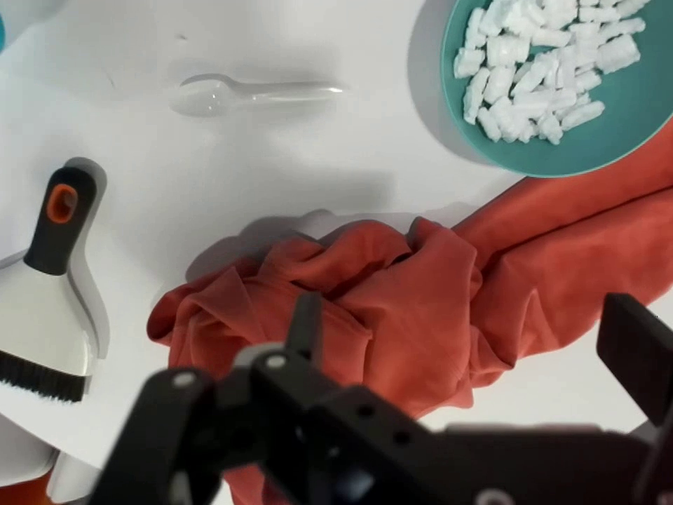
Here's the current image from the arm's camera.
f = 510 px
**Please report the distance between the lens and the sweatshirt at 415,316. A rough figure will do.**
About 42 centimetres.

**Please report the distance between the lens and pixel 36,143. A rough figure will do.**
About 44 centimetres.

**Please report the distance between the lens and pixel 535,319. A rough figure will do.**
About 50 centimetres.

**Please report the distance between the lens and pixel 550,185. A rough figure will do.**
About 44 centimetres.

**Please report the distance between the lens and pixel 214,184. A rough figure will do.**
About 46 centimetres.

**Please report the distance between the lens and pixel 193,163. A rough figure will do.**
About 45 centimetres.

